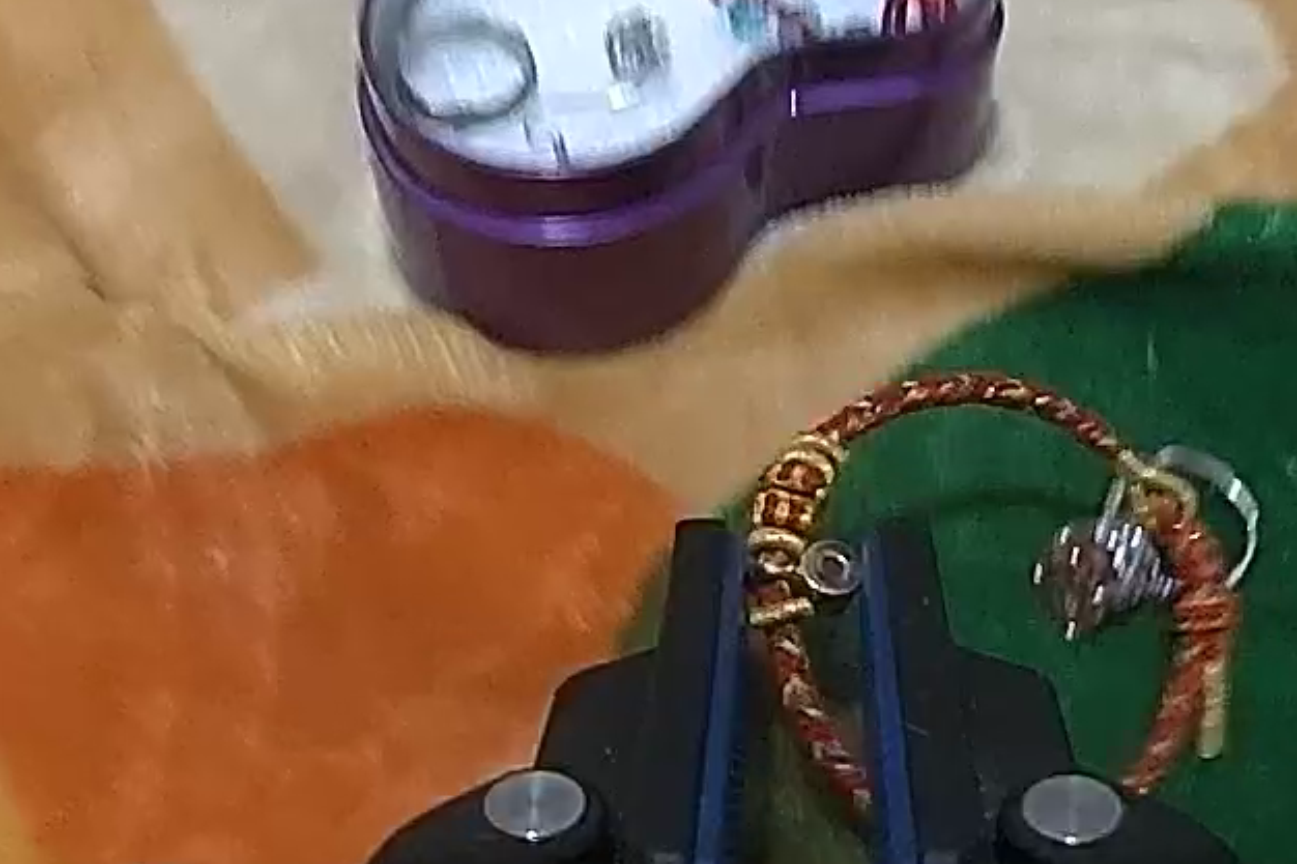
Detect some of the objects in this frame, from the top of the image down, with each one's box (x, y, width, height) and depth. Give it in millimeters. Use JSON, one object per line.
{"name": "silver ring", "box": [603, 6, 68, 104], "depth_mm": 195}
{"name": "braided bracelet", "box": [746, 373, 495, 441], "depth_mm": 120}

